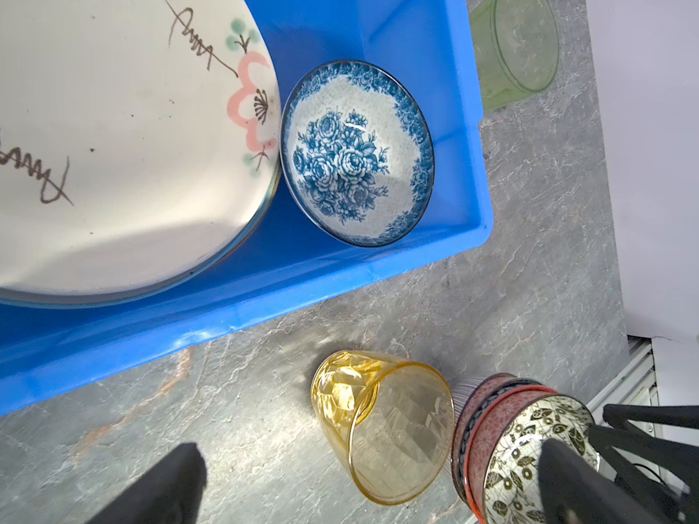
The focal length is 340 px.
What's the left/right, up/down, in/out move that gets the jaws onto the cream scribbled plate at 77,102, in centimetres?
14.8 left; 8.1 up; 13.6 forward
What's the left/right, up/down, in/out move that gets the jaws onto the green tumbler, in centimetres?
11.9 right; 13.0 up; 25.2 forward
